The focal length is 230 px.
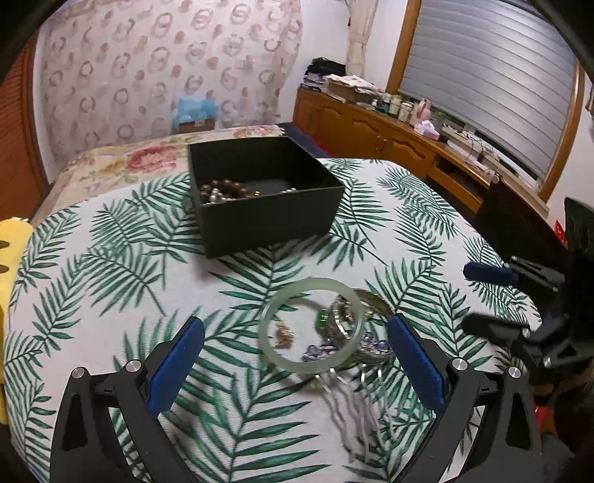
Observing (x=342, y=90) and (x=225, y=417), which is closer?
(x=225, y=417)

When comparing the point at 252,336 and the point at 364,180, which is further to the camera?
the point at 364,180

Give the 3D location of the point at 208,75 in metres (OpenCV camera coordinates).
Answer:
(-0.745, -1.484, 1.364)

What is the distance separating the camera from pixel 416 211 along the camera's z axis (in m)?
0.313

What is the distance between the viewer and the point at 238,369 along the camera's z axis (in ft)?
0.427

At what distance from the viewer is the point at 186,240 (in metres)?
0.195

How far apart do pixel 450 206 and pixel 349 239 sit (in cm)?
28.1

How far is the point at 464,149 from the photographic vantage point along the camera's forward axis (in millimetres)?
1134

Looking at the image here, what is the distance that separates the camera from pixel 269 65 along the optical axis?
59.00 inches

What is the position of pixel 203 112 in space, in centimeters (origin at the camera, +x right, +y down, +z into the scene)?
(-78.0, -116.9, 151.1)

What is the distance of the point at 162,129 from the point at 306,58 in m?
1.477

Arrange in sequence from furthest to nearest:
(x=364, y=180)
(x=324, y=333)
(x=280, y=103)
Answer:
1. (x=280, y=103)
2. (x=364, y=180)
3. (x=324, y=333)

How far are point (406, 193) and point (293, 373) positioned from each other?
13.21 inches

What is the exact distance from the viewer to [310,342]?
153 mm

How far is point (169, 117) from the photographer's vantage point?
144.7cm

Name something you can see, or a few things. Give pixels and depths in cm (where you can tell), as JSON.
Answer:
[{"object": "brown bead bracelet", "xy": [226, 188]}, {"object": "black box", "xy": [267, 216], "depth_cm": 18.0}, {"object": "leaf-print tabletop", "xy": [111, 282], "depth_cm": 14.7}, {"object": "pale green bangle", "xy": [312, 324]}]

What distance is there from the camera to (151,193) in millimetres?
232

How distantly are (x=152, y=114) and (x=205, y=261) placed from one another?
6.474 ft
